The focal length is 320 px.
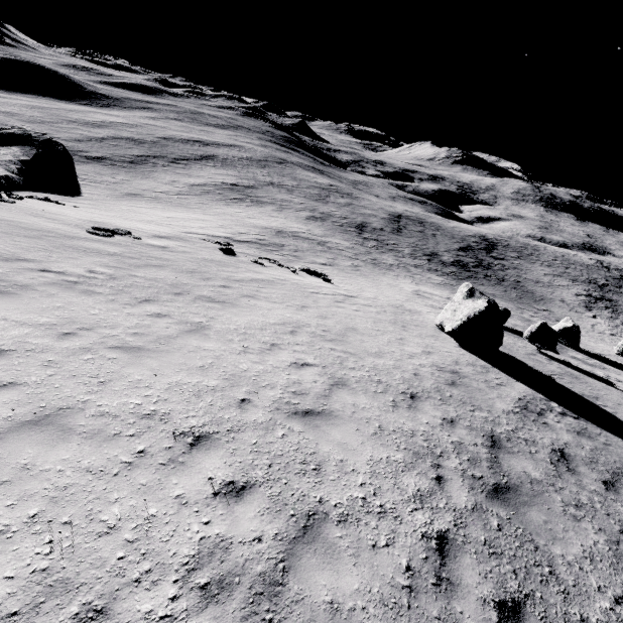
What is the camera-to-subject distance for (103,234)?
612 inches

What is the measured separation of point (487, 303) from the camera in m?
13.9

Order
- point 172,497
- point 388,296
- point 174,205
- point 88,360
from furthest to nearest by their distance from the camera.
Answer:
point 174,205 → point 388,296 → point 88,360 → point 172,497

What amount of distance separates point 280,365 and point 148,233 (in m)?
15.9

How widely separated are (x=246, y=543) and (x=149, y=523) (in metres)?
1.20

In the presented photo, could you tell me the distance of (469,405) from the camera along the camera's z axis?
9392 mm

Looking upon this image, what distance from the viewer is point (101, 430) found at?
4818mm

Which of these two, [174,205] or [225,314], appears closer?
[225,314]

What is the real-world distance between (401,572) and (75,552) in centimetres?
396

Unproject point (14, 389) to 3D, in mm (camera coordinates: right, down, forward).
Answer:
(-4679, 1230, 5022)

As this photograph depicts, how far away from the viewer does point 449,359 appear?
479 inches

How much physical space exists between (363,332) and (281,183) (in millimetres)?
58748

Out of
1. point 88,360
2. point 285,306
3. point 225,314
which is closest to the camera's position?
point 88,360

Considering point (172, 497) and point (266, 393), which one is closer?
point (172, 497)

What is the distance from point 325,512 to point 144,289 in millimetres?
8724

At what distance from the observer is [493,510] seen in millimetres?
6004

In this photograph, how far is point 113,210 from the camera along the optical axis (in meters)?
27.7

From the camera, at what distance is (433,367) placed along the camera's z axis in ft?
36.3

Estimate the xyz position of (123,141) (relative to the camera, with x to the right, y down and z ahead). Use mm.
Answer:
(-39683, -35896, 67859)

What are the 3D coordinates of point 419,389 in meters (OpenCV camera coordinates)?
(3.13, 2.25, 9.34)

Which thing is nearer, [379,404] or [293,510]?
[293,510]

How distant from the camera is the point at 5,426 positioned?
173 inches

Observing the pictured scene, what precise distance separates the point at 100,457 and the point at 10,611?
1.81m
